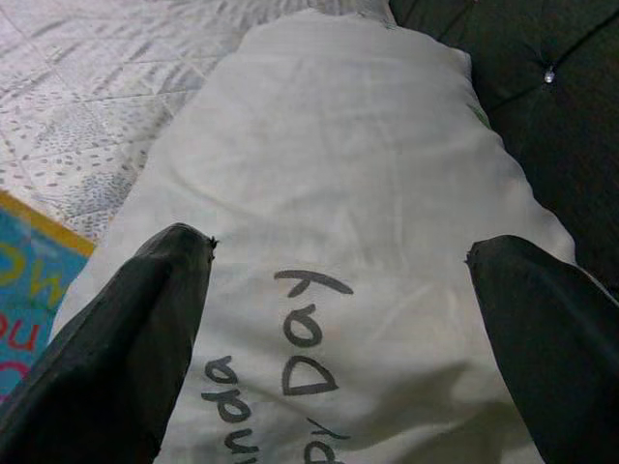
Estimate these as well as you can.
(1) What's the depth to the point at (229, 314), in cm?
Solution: 17.0 cm
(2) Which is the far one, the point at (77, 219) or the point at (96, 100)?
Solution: the point at (96, 100)
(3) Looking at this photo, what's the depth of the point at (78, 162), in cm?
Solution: 42.0 cm
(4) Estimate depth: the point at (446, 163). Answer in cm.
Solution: 24.8 cm
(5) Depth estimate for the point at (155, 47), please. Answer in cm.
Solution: 65.8 cm
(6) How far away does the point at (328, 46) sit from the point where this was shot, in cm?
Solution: 36.5 cm
